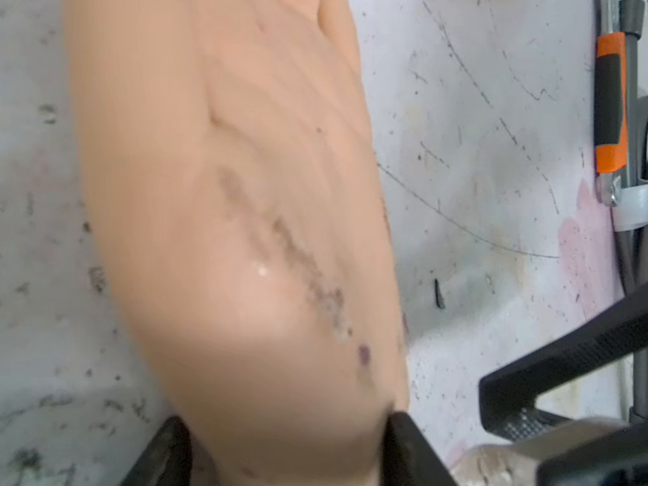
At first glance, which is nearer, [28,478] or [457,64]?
[28,478]

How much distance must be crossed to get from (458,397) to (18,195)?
0.160m

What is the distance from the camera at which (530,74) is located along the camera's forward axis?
0.225 meters

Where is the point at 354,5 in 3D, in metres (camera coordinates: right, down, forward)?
(0.009, -0.072, 0.131)

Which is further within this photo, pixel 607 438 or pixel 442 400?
pixel 442 400

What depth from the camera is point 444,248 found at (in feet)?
0.551

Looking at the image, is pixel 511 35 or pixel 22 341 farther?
pixel 511 35

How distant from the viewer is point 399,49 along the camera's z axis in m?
0.148

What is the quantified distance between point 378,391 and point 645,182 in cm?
31.4

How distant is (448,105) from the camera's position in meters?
0.170

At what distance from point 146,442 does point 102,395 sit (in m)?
0.015

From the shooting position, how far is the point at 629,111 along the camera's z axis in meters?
0.304

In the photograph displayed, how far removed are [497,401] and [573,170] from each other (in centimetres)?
18.9

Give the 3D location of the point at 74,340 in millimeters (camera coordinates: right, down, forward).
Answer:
(-49, 17, 80)

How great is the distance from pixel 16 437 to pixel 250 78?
0.074 m

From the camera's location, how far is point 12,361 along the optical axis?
0.240 feet

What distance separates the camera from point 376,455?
0.282ft

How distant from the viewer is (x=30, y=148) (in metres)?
0.073

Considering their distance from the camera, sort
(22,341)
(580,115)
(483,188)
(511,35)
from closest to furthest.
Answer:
(22,341), (483,188), (511,35), (580,115)

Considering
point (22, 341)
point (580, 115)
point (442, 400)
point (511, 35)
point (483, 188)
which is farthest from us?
point (580, 115)

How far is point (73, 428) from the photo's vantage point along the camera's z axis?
8.1 centimetres

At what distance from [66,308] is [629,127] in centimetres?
35.2

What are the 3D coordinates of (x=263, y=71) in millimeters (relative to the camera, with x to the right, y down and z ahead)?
(-12, -31, 78)
